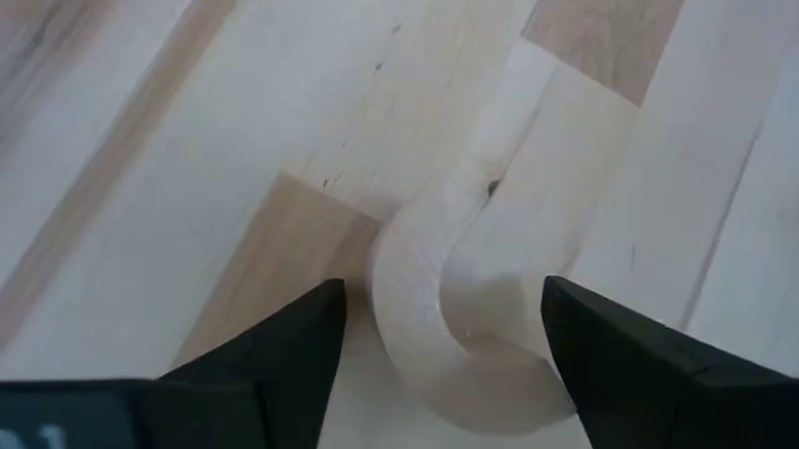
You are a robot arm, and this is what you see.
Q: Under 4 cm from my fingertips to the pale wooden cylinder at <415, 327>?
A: Yes
